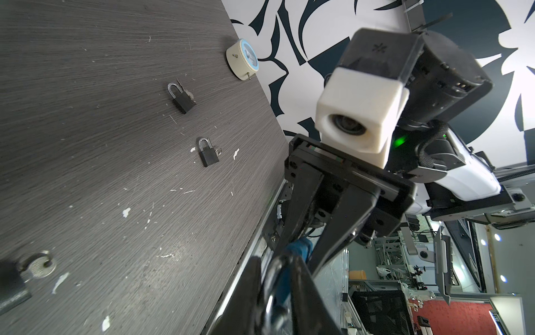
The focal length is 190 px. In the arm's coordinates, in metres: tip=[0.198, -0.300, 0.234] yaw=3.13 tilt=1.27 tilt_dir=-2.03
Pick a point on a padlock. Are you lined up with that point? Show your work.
Padlock: pixel (184, 102)
Where the gripper would land if lowered straight down: (104, 280)
Error right in the image ≈ 0.012 m
Error up in the image ≈ 0.258 m
Image right, in the arm's axes = (cos(yaw), sin(yaw)) = (cos(3.13), sin(3.13)) = (-1.000, 0.012)
Image up, in the arm's axes = (-sin(yaw), cos(yaw)) = (-0.012, -1.000)
Move = error right · image right + error up · image up = 0.012 · (-1.000, 0.012) + 0.258 · (-0.012, -1.000) = (-0.015, -0.258) m
New position = tip + move = (0.198, -0.300) + (-0.015, -0.258) = (0.183, -0.558) m
Length of the move = √((-0.015)² + (-0.258)²) = 0.258 m
Lined up (within 0.02 m)? 0.258 ≥ 0.02, so no
